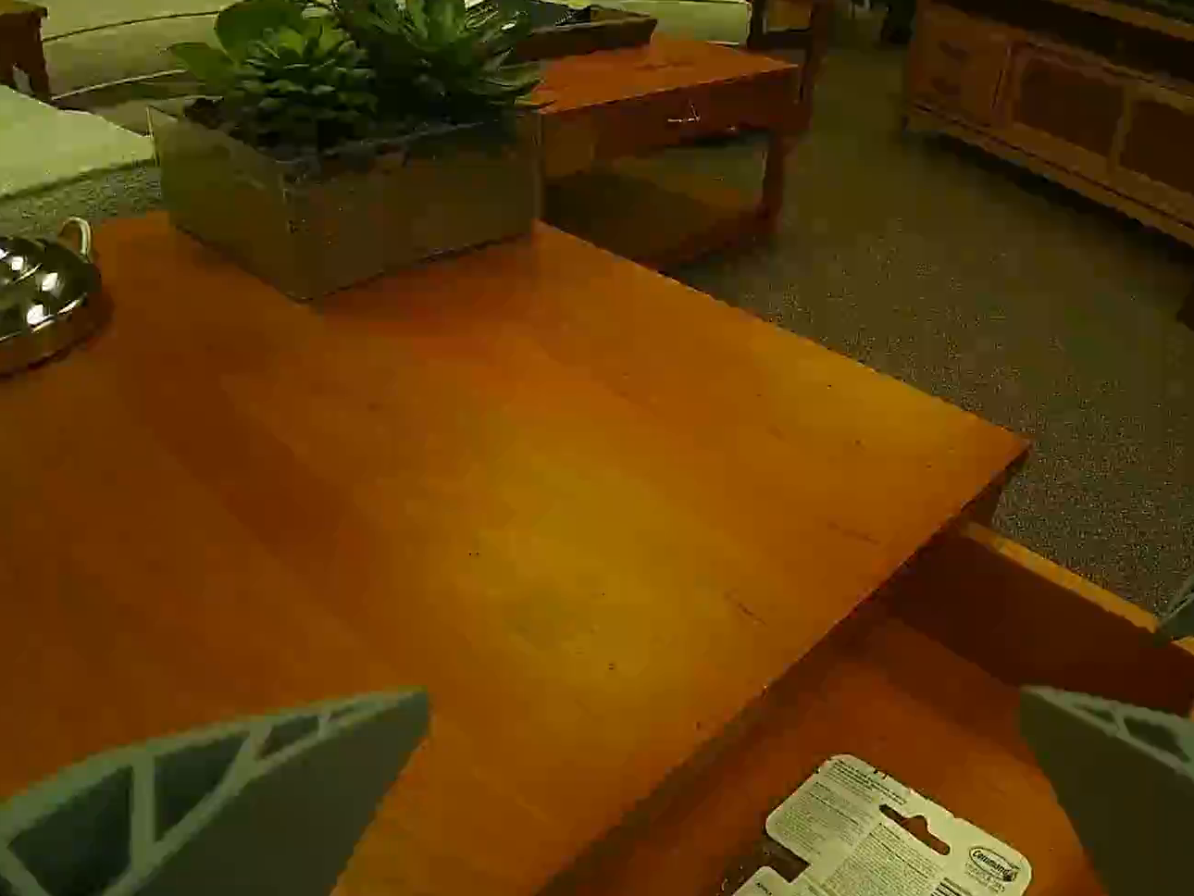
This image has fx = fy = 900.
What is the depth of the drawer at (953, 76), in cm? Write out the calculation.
True size ~ 31.8 cm
Opposite edges: (944, 111), (970, 19)
Apparent size = sqrt((970 - 944)**2 + (111 - 19)**2) = 96 px
Depth = focal length * true size / apparent size = 900 * 31.8 / 96 = 298.1 cm
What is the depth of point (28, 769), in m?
0.260
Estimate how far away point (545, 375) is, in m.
0.499
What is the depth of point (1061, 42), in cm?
268.2
